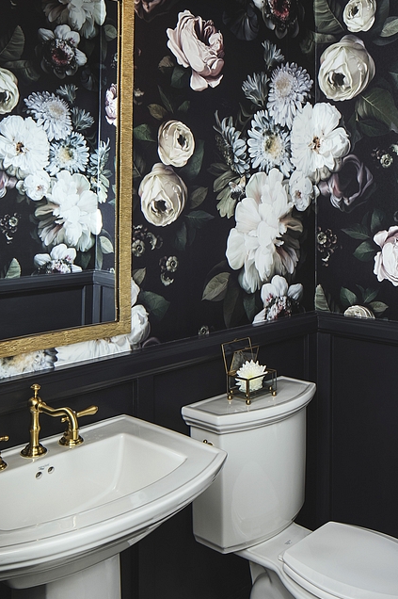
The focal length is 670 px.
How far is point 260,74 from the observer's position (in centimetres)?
216

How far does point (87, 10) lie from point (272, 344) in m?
1.19

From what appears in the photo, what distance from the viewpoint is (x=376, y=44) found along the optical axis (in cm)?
217

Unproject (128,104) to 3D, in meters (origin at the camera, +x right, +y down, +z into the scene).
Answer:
(-0.19, -0.52, 1.76)

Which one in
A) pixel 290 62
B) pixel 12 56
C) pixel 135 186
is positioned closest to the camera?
pixel 12 56

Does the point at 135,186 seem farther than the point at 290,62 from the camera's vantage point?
No

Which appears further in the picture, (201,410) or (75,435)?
(201,410)

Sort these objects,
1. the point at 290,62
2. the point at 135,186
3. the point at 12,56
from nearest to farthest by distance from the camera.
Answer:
the point at 12,56, the point at 135,186, the point at 290,62

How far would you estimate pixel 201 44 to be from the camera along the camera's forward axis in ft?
6.42

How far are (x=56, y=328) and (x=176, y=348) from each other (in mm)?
403

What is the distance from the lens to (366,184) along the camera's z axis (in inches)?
88.5

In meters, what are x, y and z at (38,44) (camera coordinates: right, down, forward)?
(-0.38, -0.60, 1.57)

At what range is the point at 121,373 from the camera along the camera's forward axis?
1.80 meters

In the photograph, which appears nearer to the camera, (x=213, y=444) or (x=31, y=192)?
(x=31, y=192)

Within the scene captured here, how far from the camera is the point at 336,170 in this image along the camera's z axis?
2337 millimetres

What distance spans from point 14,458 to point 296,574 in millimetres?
785

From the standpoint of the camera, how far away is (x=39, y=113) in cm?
159

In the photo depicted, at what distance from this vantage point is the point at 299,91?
7.61ft

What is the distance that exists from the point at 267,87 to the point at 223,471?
1.24 m

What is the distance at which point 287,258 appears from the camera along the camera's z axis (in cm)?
232

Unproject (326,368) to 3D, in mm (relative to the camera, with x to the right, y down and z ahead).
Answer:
(461, 250, 2400)

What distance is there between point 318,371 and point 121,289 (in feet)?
3.11

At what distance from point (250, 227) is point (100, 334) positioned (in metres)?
0.69
